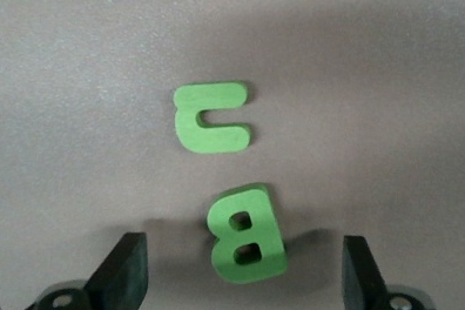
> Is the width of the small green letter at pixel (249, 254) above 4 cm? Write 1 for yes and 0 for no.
0
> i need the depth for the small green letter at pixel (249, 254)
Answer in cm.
16.1 cm
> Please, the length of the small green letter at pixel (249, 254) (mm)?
33 mm
